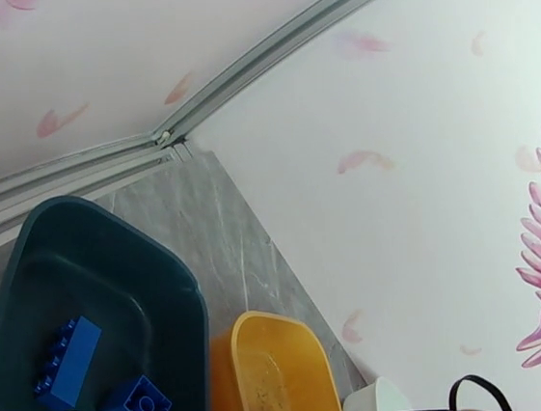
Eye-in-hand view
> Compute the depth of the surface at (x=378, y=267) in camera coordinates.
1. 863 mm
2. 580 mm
2
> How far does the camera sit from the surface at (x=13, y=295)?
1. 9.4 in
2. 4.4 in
1
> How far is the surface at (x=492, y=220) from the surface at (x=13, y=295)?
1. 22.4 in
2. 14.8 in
1
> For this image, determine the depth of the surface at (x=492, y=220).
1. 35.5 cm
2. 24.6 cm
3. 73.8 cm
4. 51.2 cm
4
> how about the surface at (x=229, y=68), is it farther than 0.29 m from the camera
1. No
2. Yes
2
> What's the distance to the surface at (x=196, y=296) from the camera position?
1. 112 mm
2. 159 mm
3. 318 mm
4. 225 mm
3
